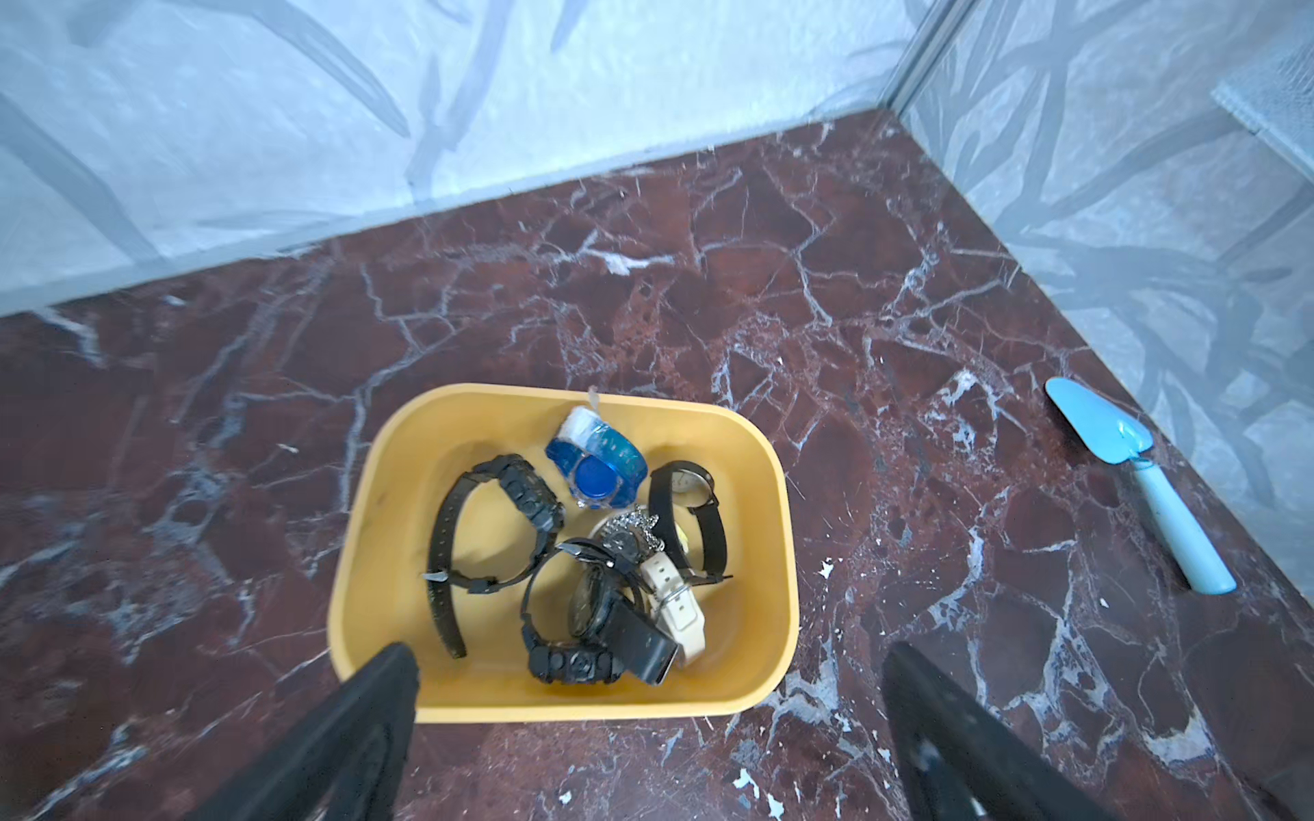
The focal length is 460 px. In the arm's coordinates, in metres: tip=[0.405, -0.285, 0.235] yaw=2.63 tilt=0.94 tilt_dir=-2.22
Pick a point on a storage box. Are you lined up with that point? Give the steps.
Storage box: pixel (569, 700)
Going straight down, the gripper lands at: (595, 656)
Offset right in the picture: about -0.013 m
Offset up in the picture: about -0.019 m
Picture right, in the arm's axes = (cos(yaw), sin(yaw)) = (cos(2.63), sin(2.63)) = (-0.872, 0.490)
Picture up, in the arm's axes = (-sin(yaw), cos(yaw)) = (-0.490, -0.872)
Move = offset right * picture right + offset up * picture up = -0.013 * (-0.872, 0.490) + (-0.019) * (-0.490, -0.872) = (0.021, 0.010) m
Goal = tip + move = (0.405, -0.285) + (0.021, 0.010) = (0.426, -0.275) m
Length of the move = sqrt(0.021^2 + 0.010^2) = 0.023 m
Lined up (within 0.02 m)? 0.023 >= 0.02, so no
